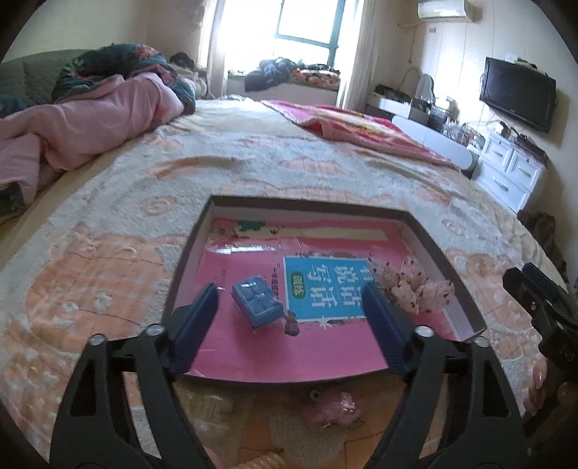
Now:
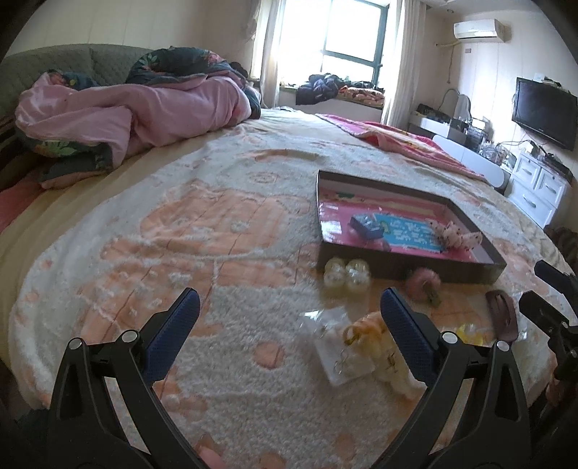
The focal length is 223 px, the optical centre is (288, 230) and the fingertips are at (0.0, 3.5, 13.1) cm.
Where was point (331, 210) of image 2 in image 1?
[220, 260]
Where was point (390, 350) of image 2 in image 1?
out of view
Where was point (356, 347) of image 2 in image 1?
out of view
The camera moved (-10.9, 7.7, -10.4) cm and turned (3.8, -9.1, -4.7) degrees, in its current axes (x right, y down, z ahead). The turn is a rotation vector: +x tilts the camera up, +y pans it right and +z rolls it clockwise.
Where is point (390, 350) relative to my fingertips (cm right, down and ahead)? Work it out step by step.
Same point in image 1: out of view, so can't triangulate
Depth by eye: about 13.9 cm
Right of the camera: about 7.8 cm
Down from the camera: about 9.2 cm
Offset = (right, down, depth) - fingertips = (7.8, 9.2, 13.9) - (0.0, 3.5, 13.1) = (7.8, 5.7, 0.8) cm
Would the fingertips close on that exact spot? no
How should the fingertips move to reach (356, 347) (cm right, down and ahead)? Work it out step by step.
Same point in image 1: out of view, so can't triangulate
Depth by eye: about 14.1 cm
Right of the camera: about 5.0 cm
Down from the camera: about 8.6 cm
Offset = (right, down, depth) - fingertips = (5.0, 8.6, 14.1) - (0.0, 3.5, 13.1) = (5.0, 5.1, 1.0) cm
Would the fingertips close on that exact spot? no
